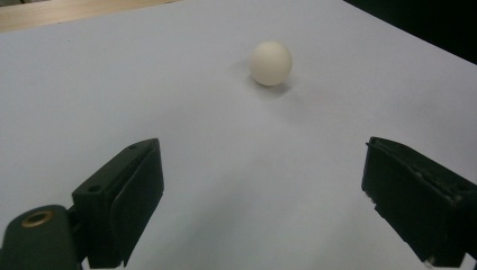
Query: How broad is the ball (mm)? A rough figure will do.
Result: 37mm.
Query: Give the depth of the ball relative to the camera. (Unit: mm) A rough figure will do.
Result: 210mm.
